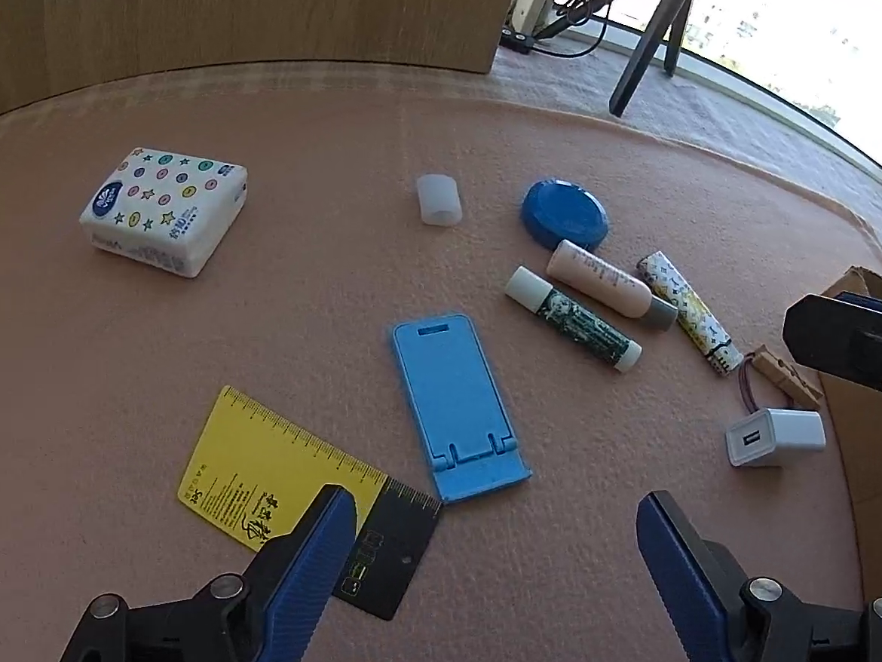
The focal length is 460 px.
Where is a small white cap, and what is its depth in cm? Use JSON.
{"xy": [439, 200], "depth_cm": 22.4}
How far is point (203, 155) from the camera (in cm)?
20.8
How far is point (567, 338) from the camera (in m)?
0.22
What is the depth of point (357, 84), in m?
0.27
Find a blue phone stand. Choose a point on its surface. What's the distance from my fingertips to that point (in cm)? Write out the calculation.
Where the fingertips would meet: at (496, 487), depth: about 13.1 cm
Blue phone stand: at (457, 408), depth: about 18.4 cm
Ahead = object depth - fingertip depth = 18.4 - 13.1 = 5.3 cm
Right of the fingertips: about -1.6 cm
Down from the fingertips: about -1.8 cm
Distance = sqrt(ahead^2 + right^2 + down^2) = sqrt(5.3^2 + (-1.6)^2 + (-1.8)^2) = 5.8 cm
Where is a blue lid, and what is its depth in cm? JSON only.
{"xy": [564, 213], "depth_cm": 24.3}
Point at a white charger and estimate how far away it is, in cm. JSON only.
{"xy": [775, 438], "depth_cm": 19.3}
